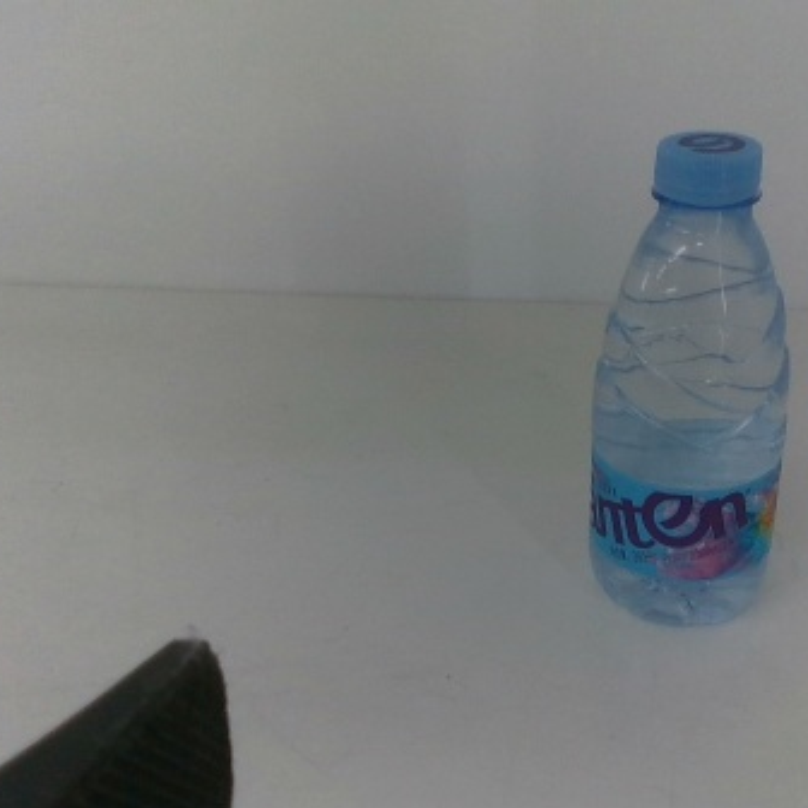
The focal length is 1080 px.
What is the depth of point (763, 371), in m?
0.342
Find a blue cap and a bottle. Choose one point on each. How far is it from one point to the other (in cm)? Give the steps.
Blue cap: at (708, 159), depth ~ 31.2 cm
Bottle: at (691, 381), depth ~ 33.9 cm
Gap in the image plane ~ 6.2 cm
Depth gap = 33.9 - 31.2 = 2.7 cm
Distance = sqrt(gap in the image plane**2 + depth gap**2) = sqrt(6.2**2 + 2.7**2) = 6.8 cm
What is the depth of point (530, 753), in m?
0.332
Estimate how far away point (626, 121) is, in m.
0.577
